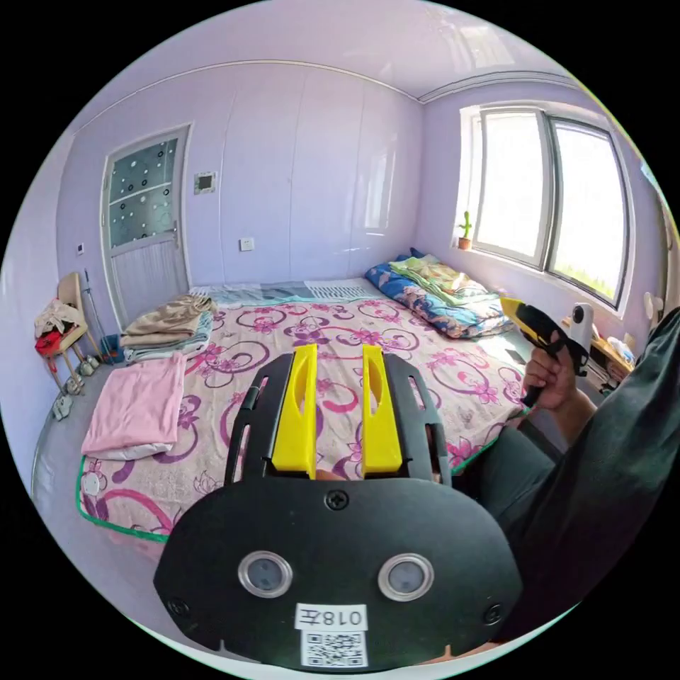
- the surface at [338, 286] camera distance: 1.529 metres
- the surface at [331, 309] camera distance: 1.077 metres
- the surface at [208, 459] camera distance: 0.303 metres
